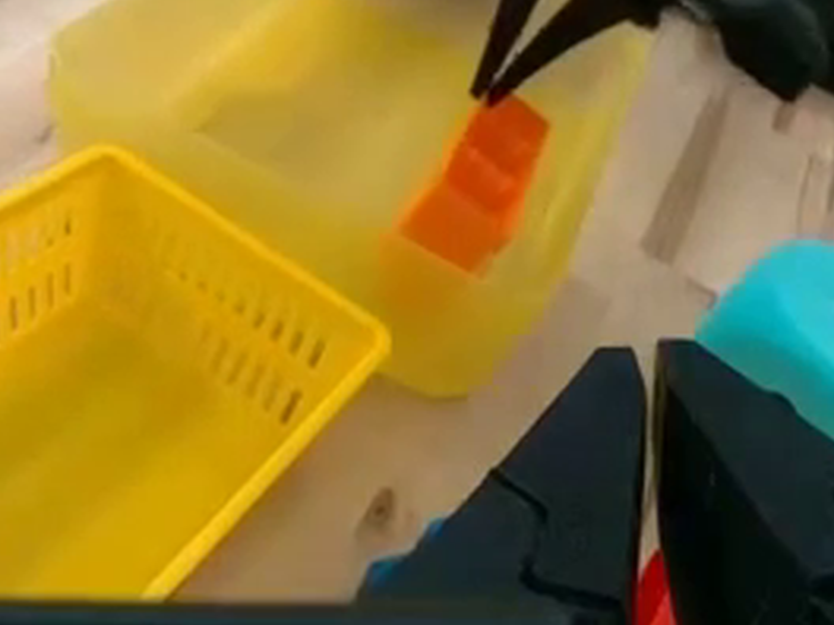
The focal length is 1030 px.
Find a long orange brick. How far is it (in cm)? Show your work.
Position in the image: (475, 187)
Edge pixels: (445, 158), (524, 211)
Size in the image = √((524 − 445)² + (211 − 158)²) = 95 px
Real size ≈ 3.6 cm
Depth = focal length × real size ÷ size in the image = 1030 × 3.6 ÷ 95 = 39.0 cm
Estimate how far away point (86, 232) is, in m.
0.324
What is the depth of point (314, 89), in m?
0.482
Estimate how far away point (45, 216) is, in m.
0.303
